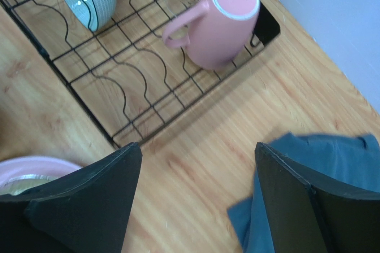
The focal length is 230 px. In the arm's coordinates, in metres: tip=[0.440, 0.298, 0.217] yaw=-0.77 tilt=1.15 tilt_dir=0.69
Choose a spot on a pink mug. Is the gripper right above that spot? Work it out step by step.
Pink mug: pixel (222, 25)
Going straight down, the gripper lands at: (166, 167)
Error right in the image ~ 0.046 m
Error up in the image ~ 0.156 m
Image right, in the arm's axes = (cos(yaw), sin(yaw)) = (cos(-0.77), sin(-0.77)) = (0.718, -0.696)
Image up, in the arm's axes = (-sin(yaw), cos(yaw)) = (0.696, 0.718)
Move = error right * image right + error up * image up = 0.046 * (0.718, -0.696) + 0.156 * (0.696, 0.718) = (0.142, 0.080) m
Target = tip + move = (0.440, 0.298) + (0.142, 0.080) = (0.582, 0.378) m
Distance to move = sqrt(0.142**2 + 0.080**2) = 0.163 m
Lined up (within 0.02 m)? 0.163 >= 0.02, so no
